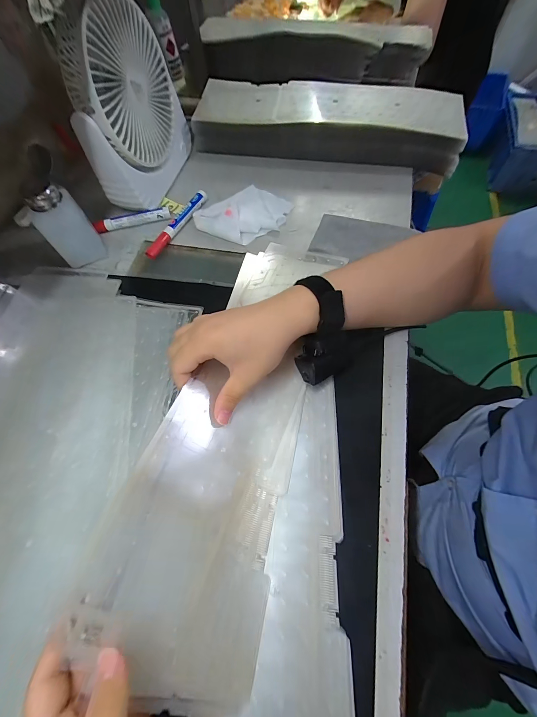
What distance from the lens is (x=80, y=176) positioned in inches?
20.15

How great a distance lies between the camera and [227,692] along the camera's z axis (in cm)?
20.8

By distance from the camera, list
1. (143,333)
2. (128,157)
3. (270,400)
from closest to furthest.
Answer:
(270,400), (143,333), (128,157)

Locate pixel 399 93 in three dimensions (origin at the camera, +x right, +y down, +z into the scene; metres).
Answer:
(0.212, -0.427, 0.462)

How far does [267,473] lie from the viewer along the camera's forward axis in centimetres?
27.2

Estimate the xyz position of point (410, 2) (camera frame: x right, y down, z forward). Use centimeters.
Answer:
(29.3, -73.3, 58.9)

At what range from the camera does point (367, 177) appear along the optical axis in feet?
1.558

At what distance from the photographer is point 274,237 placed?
42.2 cm

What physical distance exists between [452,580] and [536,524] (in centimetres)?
14.9

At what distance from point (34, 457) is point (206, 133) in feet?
1.776

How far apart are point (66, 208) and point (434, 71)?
3.138 ft

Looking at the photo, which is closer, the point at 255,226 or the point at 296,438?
the point at 296,438

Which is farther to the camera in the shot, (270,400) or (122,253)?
(122,253)

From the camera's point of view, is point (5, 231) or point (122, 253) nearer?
point (122, 253)

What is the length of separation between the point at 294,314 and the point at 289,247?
0.600 ft

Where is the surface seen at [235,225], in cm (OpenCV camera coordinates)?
(-5.0, -19.8, 42.5)

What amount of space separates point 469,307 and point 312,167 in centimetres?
35.5

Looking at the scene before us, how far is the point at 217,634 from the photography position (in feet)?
0.718

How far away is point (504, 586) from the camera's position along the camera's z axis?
0.276 m

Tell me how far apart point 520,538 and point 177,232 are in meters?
0.550

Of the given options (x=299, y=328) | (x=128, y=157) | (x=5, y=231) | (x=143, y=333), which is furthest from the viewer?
(x=5, y=231)

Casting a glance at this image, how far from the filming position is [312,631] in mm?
228

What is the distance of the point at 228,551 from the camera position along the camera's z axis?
241 millimetres
